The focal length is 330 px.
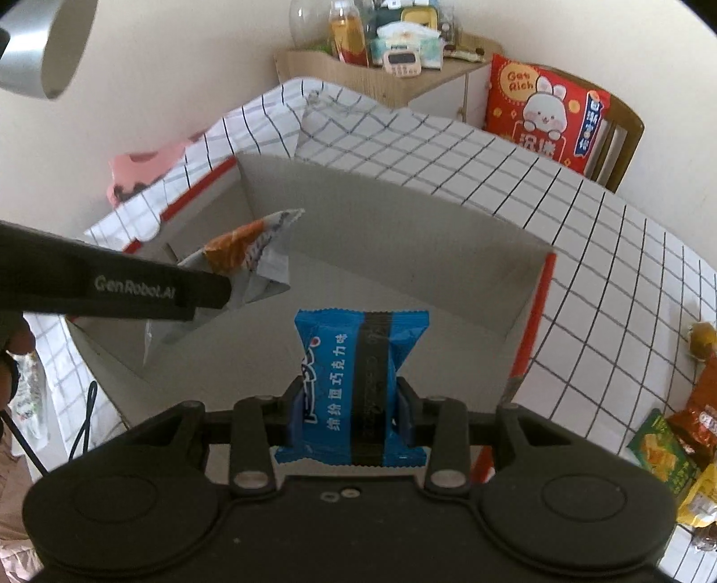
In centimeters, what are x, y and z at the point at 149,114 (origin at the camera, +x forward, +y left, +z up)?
(46.0, 37.9, 35.7)

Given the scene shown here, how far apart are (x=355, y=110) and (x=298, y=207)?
33.3 cm

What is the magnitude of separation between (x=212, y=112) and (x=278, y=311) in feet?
1.762

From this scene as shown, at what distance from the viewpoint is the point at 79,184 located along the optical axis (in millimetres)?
419

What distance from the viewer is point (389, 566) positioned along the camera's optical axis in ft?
0.122

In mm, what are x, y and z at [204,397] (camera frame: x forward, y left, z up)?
(251, 123, -75)

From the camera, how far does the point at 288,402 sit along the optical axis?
0.099m

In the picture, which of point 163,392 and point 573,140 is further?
point 573,140

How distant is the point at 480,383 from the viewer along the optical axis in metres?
0.237

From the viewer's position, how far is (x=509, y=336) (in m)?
0.239

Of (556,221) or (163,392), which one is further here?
(556,221)

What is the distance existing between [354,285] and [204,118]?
541mm

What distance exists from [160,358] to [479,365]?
28.0 centimetres

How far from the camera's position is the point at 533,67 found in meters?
0.630

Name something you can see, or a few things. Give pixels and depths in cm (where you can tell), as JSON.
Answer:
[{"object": "wooden cabinet", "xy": [381, 72], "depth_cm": 48.1}, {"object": "blue snack pack", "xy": [359, 381], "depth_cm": 11.7}, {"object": "green packet", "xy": [659, 453]}, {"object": "yellow wrapper", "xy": [699, 498]}, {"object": "red rabbit-print bag", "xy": [547, 117], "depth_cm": 67.0}, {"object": "brown-orange bag", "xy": [701, 404]}]

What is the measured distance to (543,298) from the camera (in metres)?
0.160

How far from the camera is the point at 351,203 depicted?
24.7 cm

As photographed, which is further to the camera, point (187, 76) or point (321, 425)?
point (187, 76)
